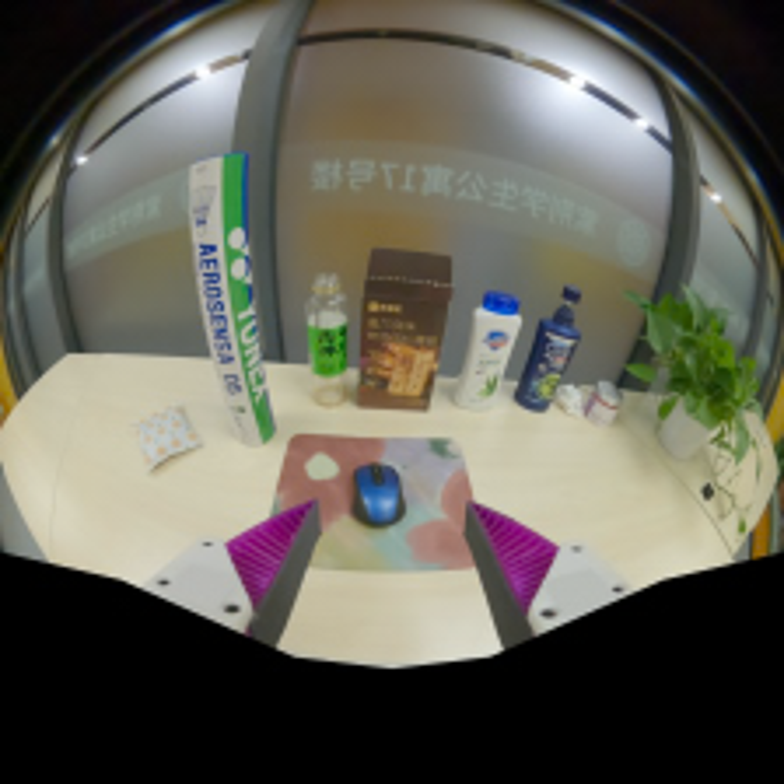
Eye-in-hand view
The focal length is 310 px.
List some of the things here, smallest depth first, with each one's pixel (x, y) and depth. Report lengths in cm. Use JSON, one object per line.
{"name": "shuttlecock tube", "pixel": [218, 194], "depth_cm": 21.0}
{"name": "blue computer mouse", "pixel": [376, 488], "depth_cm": 34.1}
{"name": "white tissue packet", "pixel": [169, 432], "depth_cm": 38.2}
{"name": "brown cardboard box", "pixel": [407, 295], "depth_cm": 38.8}
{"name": "colorful mouse pad", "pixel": [316, 467], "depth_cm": 40.0}
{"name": "clear plastic bottle", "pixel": [327, 306], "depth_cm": 40.2}
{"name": "white bottle", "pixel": [498, 323], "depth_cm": 42.4}
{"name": "dark blue bottle", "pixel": [558, 337], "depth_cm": 44.0}
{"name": "small white jar", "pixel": [603, 404], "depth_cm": 48.7}
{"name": "white tissue packet", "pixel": [568, 397], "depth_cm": 53.1}

